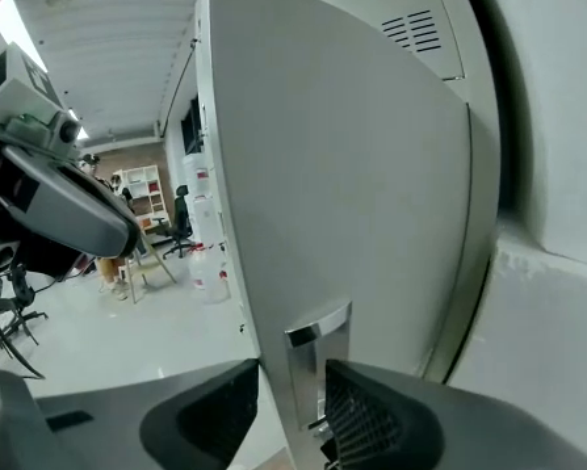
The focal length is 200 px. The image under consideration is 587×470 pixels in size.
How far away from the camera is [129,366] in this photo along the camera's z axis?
86.8cm

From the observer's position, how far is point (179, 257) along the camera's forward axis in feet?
9.652

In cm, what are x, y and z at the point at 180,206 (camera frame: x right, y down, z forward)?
(-173.9, -46.9, 284.0)

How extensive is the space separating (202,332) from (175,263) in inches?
74.82

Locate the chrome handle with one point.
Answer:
[313,348]

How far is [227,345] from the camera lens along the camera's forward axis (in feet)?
3.641

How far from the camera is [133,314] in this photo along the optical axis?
55.66 inches

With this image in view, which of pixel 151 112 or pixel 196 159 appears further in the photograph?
pixel 151 112

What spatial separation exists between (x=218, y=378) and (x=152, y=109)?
15.846 ft

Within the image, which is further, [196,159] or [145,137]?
[145,137]

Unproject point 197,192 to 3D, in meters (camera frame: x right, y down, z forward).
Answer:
(-0.960, -0.447, 1.889)

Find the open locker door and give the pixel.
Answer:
[352, 183]

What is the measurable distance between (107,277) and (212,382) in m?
2.842

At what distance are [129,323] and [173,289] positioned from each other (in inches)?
24.76

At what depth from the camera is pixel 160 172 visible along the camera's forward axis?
4012mm

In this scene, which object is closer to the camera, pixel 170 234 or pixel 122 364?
pixel 122 364

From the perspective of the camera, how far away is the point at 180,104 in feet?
9.451

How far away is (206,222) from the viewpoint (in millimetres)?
1910

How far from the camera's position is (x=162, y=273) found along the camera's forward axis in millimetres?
2339
